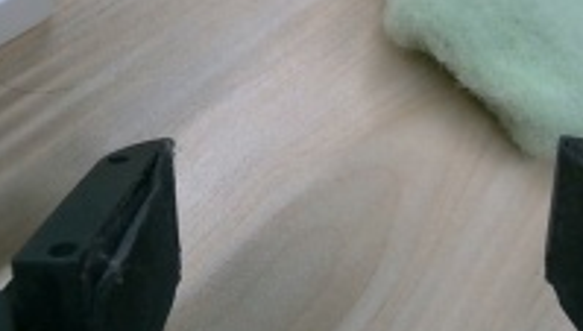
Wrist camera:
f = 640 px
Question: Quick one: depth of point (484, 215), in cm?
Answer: Approx. 15.6 centimetres.

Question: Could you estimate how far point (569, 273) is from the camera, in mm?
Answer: Approx. 92 millimetres.

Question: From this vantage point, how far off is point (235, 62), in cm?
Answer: Approx. 15.9 centimetres.

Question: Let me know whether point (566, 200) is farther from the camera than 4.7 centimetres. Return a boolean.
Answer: True

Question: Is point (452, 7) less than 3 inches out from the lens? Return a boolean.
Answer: False

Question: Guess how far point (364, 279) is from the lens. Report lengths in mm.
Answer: Approx. 142 millimetres.

